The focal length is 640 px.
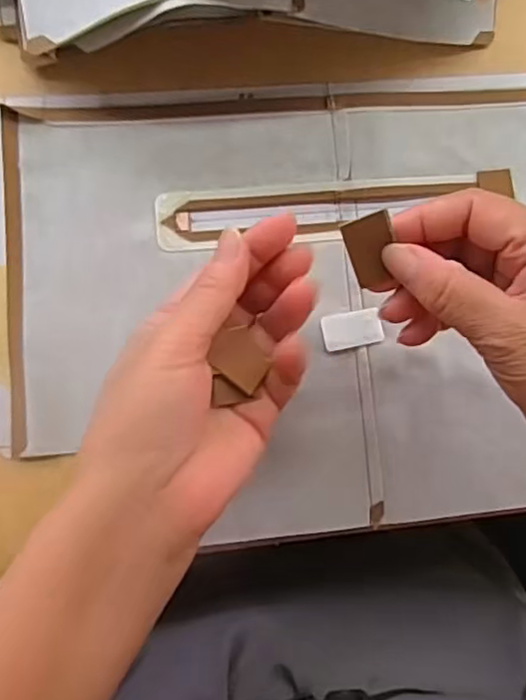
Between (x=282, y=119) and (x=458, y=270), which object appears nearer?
(x=458, y=270)

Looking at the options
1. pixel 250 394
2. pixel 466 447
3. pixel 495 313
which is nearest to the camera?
pixel 495 313

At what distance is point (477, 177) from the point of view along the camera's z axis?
350 millimetres

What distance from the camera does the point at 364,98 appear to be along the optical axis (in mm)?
351

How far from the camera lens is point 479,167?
34.9 cm

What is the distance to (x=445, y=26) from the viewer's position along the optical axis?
0.340 m

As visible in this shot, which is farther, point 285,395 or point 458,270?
point 285,395

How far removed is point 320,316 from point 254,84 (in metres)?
0.139

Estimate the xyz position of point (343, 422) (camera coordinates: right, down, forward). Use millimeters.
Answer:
(45, 39, 345)

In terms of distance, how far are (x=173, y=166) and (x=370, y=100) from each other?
0.385ft

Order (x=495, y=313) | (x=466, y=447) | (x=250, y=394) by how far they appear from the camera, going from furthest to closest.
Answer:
(x=466, y=447)
(x=250, y=394)
(x=495, y=313)

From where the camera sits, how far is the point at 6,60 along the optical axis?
0.356 meters

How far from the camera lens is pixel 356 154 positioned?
34.8 cm

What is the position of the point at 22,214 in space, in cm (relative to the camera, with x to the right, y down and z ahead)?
(-12.6, -7.3, 35.1)

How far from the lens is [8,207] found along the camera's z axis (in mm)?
351

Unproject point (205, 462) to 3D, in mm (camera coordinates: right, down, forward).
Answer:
(-22, 44, 263)

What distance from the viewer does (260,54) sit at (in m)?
0.351

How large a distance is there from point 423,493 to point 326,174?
185 mm

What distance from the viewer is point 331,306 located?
1.136 ft

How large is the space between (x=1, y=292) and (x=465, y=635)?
30.7 centimetres

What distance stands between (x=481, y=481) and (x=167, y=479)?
0.184 metres

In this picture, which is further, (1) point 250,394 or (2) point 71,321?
(2) point 71,321

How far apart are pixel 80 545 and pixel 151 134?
22.1cm
